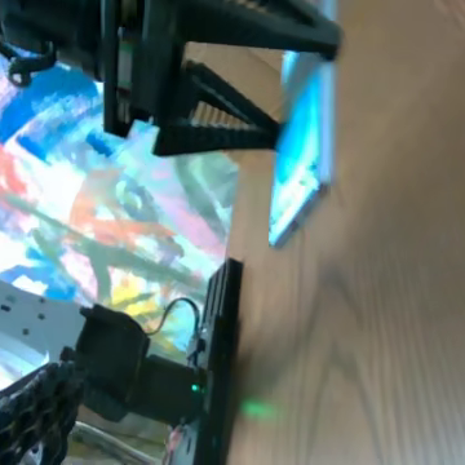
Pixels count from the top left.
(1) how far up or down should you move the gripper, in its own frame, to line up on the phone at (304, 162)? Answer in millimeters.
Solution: 21 millimeters up
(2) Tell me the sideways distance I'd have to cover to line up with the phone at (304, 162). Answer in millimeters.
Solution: 17 millimeters right
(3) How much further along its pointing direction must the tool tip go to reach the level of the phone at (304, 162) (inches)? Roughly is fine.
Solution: ~4 inches
